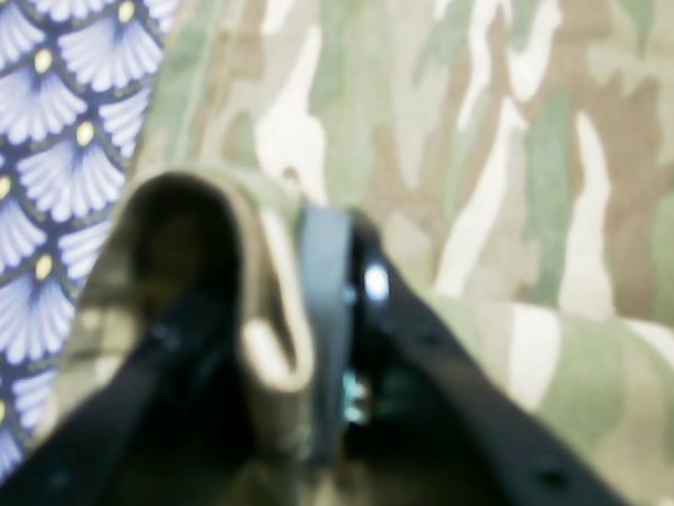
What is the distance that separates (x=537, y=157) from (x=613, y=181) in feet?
0.07

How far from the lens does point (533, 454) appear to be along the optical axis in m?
0.07

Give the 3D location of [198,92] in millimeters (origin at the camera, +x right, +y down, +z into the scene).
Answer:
(-40, -46, 174)

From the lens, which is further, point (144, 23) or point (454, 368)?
point (144, 23)

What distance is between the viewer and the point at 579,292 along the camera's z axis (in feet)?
0.55

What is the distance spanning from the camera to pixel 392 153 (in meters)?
0.17

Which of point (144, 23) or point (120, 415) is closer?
point (120, 415)

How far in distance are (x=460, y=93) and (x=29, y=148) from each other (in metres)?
0.13

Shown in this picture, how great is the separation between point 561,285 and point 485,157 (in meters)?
0.04

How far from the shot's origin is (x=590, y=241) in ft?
0.56

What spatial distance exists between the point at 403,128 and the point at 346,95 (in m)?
0.02

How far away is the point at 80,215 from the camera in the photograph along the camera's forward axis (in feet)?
0.54

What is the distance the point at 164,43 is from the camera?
0.18m

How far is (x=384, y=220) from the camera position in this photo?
167 millimetres

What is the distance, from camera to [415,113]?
0.588 feet

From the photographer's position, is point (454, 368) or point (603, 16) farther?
point (603, 16)

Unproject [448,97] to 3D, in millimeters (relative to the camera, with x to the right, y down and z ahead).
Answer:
(32, -45, 182)

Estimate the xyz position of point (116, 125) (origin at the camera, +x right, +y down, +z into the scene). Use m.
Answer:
(-0.064, -0.037, 0.173)

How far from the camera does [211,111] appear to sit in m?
0.17

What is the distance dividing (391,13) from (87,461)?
16.4cm

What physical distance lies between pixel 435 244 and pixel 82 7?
129 millimetres
